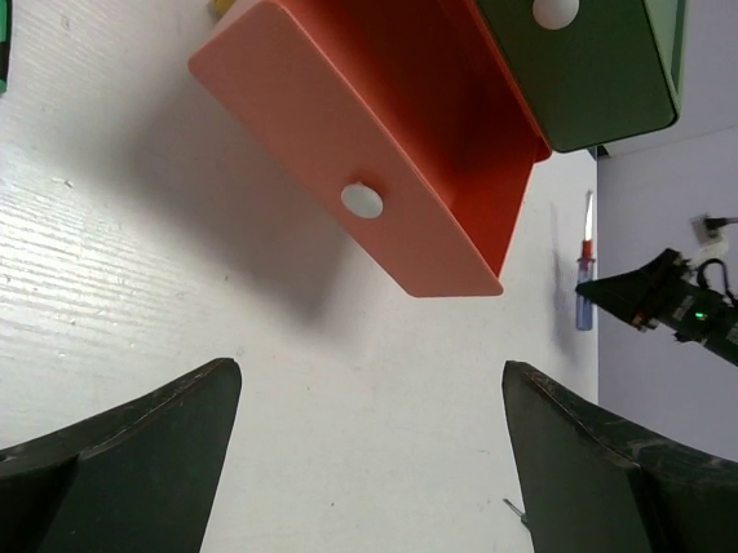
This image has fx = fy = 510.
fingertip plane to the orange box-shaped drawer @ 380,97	217 millimeters.
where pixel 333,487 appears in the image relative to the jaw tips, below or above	Below.
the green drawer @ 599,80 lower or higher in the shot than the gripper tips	Higher.
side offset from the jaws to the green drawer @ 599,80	Right by 120 millimeters.
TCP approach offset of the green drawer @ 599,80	192 millimeters.
